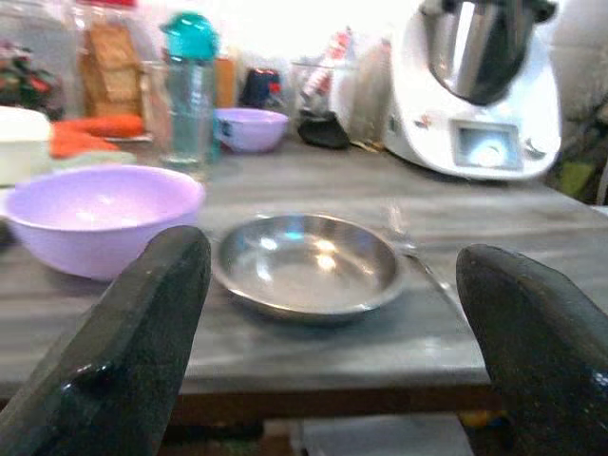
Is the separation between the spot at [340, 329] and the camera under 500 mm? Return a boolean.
true
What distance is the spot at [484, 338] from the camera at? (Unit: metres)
0.088 m from the camera.
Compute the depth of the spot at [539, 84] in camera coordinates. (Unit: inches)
Estimated at 26.5 in.
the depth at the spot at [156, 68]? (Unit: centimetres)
It's about 49.9 cm away.
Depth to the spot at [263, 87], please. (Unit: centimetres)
Roughly 74.8 cm from the viewpoint.
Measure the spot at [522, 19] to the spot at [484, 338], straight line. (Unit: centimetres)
Somewhere around 67.2 cm.
